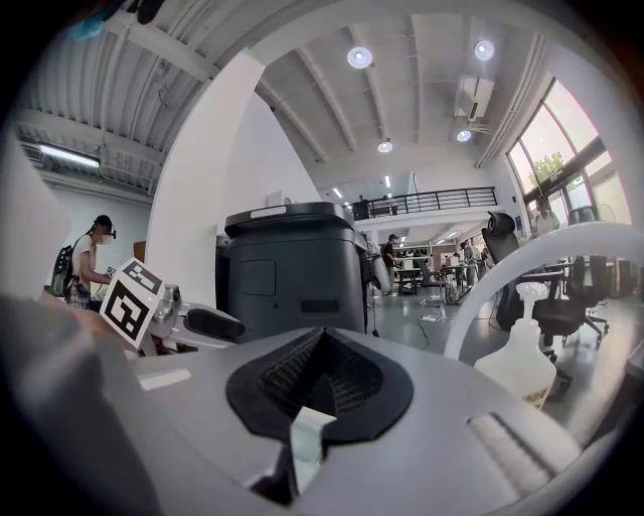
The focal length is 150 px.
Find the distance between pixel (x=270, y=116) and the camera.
2.04 m
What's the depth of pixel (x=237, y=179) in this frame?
1.49 m
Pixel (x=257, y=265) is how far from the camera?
0.51 m
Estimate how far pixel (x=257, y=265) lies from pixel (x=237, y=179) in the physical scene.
1.52 m
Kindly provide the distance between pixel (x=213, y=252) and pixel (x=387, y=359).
0.63 m
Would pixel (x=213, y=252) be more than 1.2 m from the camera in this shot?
nope
